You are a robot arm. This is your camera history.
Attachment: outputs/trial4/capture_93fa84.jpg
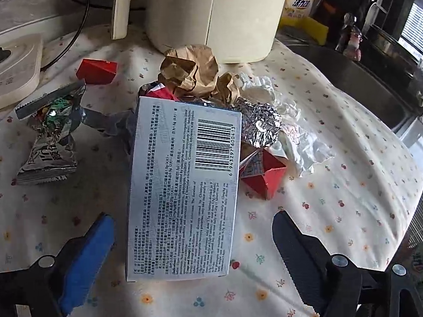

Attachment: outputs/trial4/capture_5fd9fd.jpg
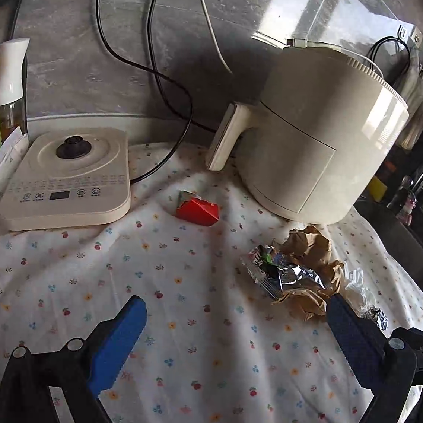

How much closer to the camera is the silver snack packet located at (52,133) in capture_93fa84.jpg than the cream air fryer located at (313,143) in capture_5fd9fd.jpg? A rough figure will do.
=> 89 millimeters.
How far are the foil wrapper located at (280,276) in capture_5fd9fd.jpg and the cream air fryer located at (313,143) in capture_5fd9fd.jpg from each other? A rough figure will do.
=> 165 millimeters.
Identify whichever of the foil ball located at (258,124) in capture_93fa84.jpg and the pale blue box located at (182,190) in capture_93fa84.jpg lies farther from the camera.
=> The foil ball.
